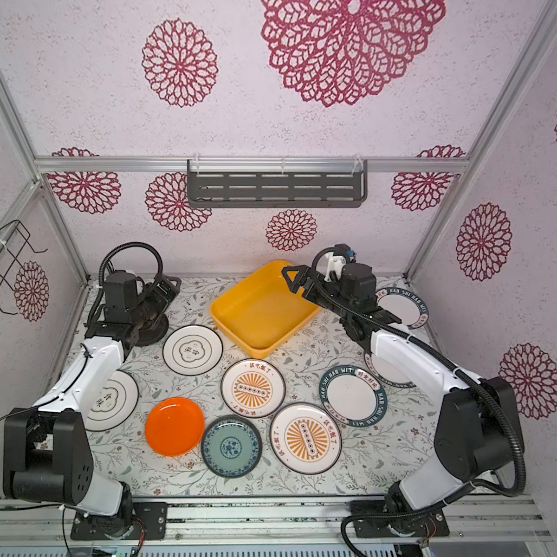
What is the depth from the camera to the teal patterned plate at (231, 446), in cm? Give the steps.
Edges: (209, 468), (253, 425)
True size: about 14.8 cm
Size in pixels = sqrt((253 - 209)^2 + (468 - 425)^2) = 62 px
Focal length: about 350 px
Depth = focal length * true size / size in pixels = 350 * 14.8 / 62 = 83.5 cm
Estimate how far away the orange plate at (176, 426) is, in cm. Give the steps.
Edges: (154, 405), (197, 448)
True size: about 15.8 cm
Size in pixels = sqrt((197 - 154)^2 + (448 - 405)^2) = 61 px
Depth = focal length * true size / size in pixels = 350 * 15.8 / 61 = 90.7 cm
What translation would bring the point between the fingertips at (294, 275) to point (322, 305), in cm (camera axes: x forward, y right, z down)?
-9.0, 4.6, 7.7
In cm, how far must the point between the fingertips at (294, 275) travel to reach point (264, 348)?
23.1
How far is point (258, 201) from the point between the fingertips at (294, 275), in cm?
25.1
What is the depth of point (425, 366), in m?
0.528
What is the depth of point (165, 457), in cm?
84.5
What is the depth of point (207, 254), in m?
1.239
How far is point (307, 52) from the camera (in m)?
0.771
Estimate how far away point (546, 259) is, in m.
0.745
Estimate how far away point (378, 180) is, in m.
1.014
